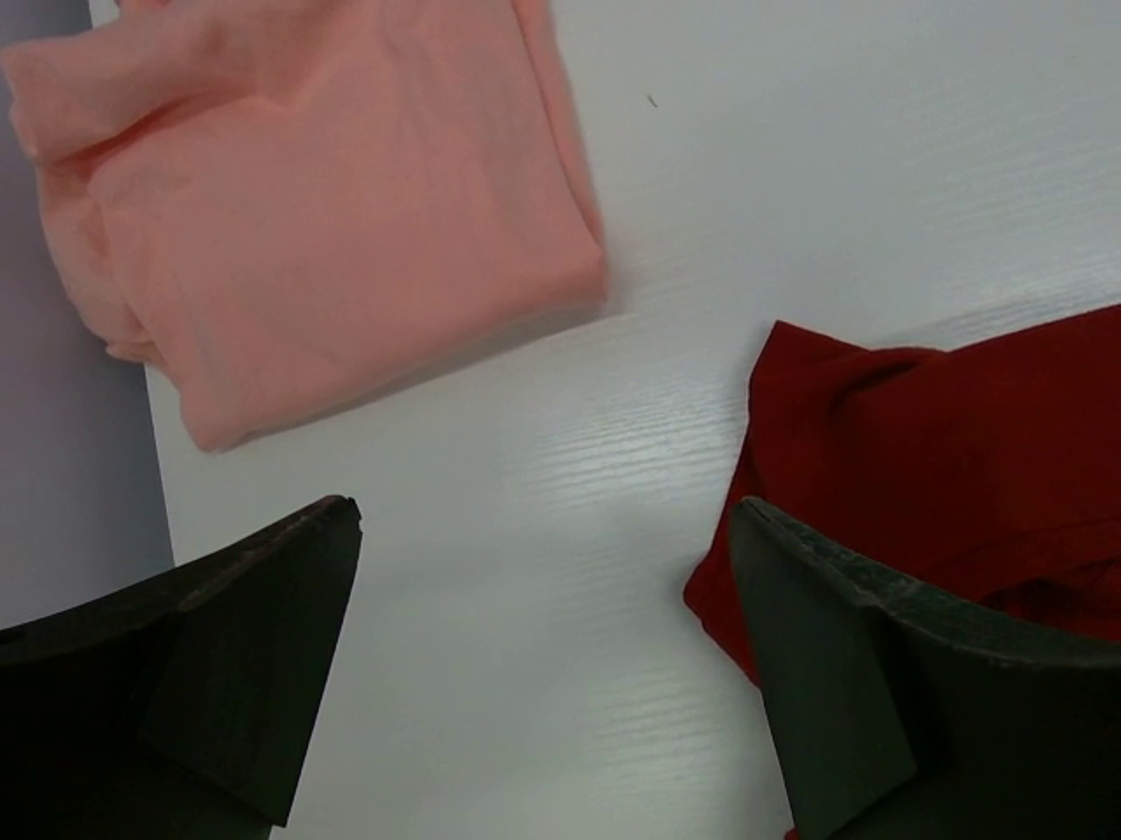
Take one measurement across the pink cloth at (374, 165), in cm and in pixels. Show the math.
True span ≈ 24.8 cm
Edges: (54, 260), (571, 107)
Apparent span = √((571 − 54)² + (260 − 107)²) = 539 px
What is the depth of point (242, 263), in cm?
29.0
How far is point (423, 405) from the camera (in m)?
0.31
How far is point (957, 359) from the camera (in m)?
0.22
